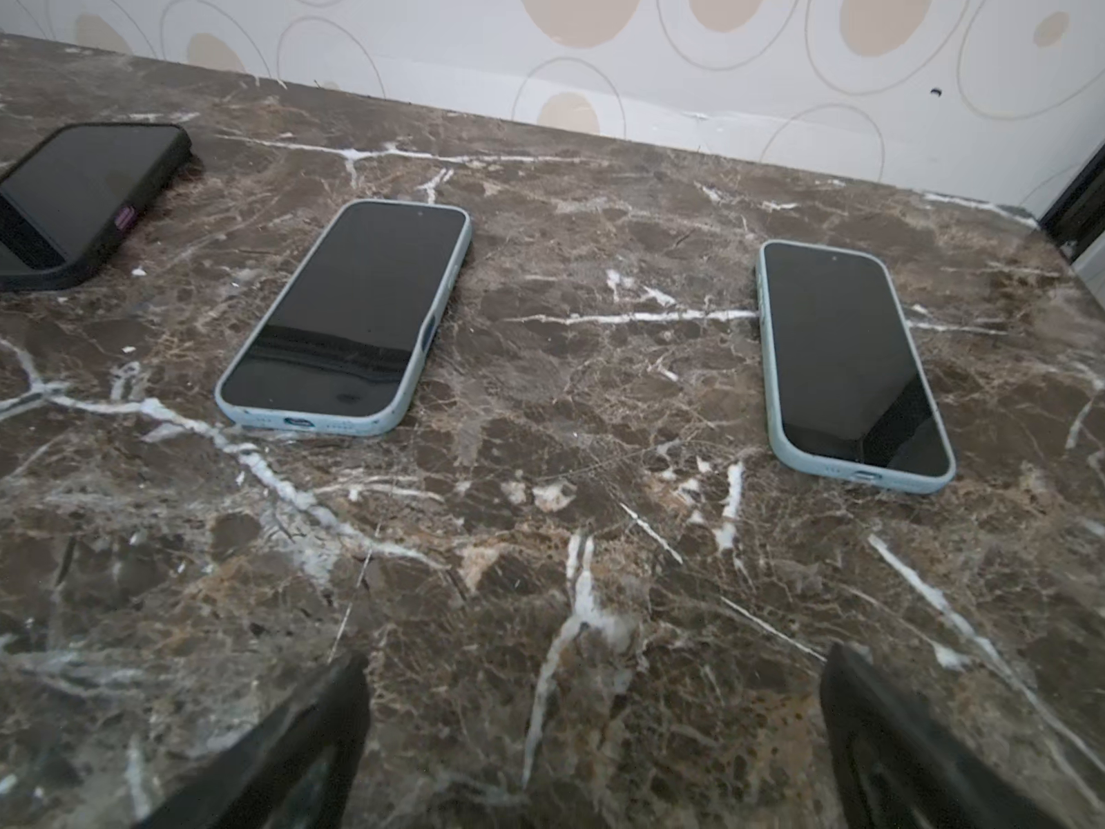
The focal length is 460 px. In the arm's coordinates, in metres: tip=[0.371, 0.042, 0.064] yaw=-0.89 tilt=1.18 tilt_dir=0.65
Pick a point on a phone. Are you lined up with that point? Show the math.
Phone: at (858, 358)
Spot straight below the gripper: (576, 725)
Offset right in the image ≈ 0.134 m
Offset up in the image ≈ 0.140 m
Image right, in the arm's axes = (cos(yaw), sin(yaw)) = (cos(-0.89), sin(-0.89)) = (0.629, -0.777)
Image up, in the arm's axes = (-sin(yaw), cos(yaw)) = (0.777, 0.629)
Move = offset right × image right + offset up × image up = 0.134 × (0.629, -0.777) + 0.140 × (0.777, 0.629) = (0.193, -0.016) m
Goal = tip + move = (0.371, 0.042) + (0.193, -0.016) = (0.564, 0.026) m
Length of the move = √(0.193² + (-0.016)²) = 0.194 m
Lined up (within 0.02 m)? 0.194 ≥ 0.02, so no
